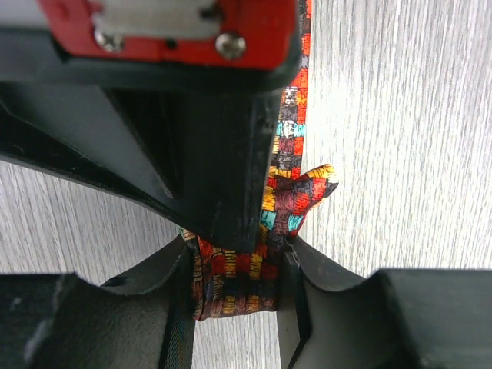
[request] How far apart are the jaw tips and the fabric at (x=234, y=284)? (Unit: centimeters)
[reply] 4.1 cm
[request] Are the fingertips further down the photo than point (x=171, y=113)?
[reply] yes
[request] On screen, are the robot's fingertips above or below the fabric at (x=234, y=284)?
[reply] above
